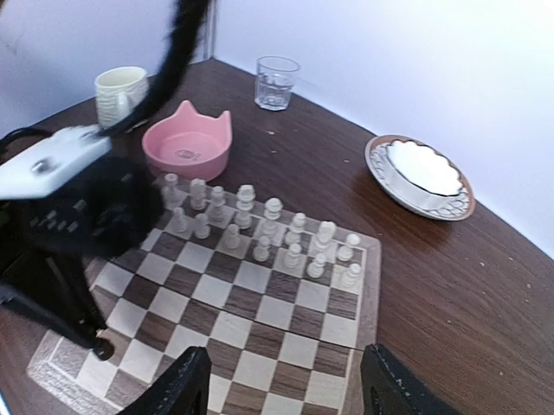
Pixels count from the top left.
1. Robot, how far are your fingertips from the pink bowl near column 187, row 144? Tell me briefly.
Something like 39.3 cm.
2. how far is the light-and-dark checked wooden chessboard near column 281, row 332 away from the gripper tips
Answer in a sentence.
The gap is 16.2 cm.
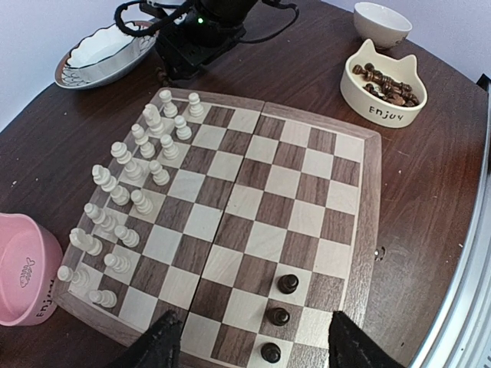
3. Robot, how far are your fingertips from the light-and-dark checked wooden chessboard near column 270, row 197? Tell me briefly.
Something like 15.2 cm.
4. how far is the pink bowl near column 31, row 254 away from the gripper tips
Answer in a sentence.
The gap is 28.8 cm.
